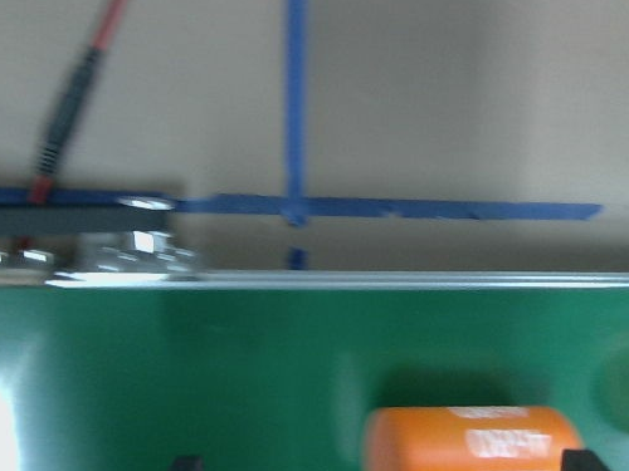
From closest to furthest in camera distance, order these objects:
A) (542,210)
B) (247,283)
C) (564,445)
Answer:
(247,283) < (564,445) < (542,210)

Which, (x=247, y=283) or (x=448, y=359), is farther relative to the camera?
(x=448, y=359)

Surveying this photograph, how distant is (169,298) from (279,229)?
8.9cm

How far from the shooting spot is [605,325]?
275mm

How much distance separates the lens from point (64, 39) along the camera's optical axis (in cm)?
26.3

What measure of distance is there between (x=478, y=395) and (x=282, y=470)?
9.5 cm

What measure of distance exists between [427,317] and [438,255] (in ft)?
0.263

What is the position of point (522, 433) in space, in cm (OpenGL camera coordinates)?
(9.1, -8.7, -24.9)

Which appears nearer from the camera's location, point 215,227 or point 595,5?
point 215,227

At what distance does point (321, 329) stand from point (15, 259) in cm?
11.8

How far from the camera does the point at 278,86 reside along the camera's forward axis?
0.946 ft

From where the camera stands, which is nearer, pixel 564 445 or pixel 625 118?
pixel 564 445

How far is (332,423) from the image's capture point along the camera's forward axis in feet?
0.813

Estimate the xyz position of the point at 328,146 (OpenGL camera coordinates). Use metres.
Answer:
(0.007, 0.045, -0.299)

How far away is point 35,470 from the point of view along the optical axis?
222 millimetres

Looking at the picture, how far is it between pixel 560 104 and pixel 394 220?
0.380 feet

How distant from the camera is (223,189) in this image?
11.42 inches

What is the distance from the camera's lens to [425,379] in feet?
0.839

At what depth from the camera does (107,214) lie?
234 millimetres

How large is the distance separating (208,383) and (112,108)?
0.134 metres

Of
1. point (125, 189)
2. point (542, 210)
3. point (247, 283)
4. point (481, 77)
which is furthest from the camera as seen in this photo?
point (542, 210)

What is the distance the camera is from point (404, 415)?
248 mm

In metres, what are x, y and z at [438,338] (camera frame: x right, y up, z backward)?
(0.055, -0.045, -0.254)
